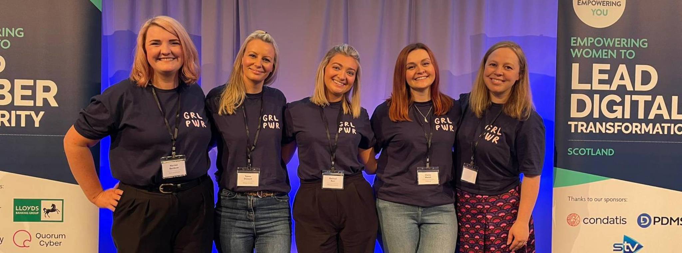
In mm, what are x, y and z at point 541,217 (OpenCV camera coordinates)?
(1445, 659, 3395)

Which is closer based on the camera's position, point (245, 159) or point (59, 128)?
point (245, 159)

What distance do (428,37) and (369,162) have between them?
120 cm

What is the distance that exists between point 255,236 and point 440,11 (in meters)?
2.08

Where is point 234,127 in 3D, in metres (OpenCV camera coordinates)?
(-0.53, 0.00, 2.33)

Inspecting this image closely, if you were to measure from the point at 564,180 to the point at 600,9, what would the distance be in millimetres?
1163

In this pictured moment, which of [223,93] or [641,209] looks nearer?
[223,93]

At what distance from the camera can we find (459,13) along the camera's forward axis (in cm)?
342

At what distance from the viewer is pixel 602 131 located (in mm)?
3141

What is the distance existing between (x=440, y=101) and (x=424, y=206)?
59 cm

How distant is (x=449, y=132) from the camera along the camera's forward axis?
253 centimetres

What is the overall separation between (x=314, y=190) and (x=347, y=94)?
57cm

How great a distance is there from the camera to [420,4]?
11.1 ft

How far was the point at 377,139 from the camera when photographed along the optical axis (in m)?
2.61

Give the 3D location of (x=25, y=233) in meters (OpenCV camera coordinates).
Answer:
(-1.88, 0.64, 2.81)

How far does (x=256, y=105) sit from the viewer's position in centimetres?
241

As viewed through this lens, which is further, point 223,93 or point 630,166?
point 630,166

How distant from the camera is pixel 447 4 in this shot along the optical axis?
339 centimetres

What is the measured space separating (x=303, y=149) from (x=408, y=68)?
2.38ft

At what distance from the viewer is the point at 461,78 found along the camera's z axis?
344cm

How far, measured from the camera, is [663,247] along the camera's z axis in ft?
10.4
